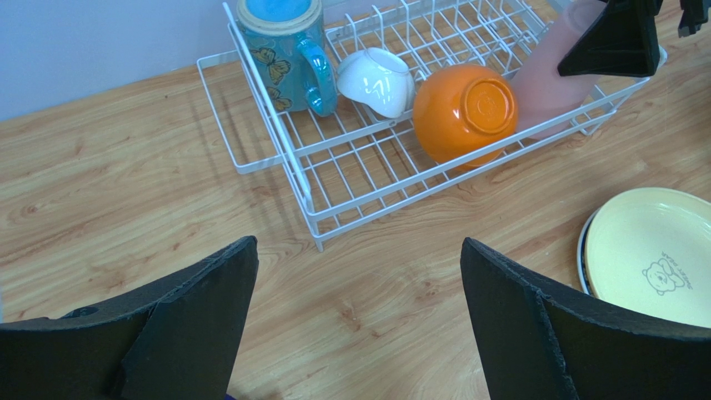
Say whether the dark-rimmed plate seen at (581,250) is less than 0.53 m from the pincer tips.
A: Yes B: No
A
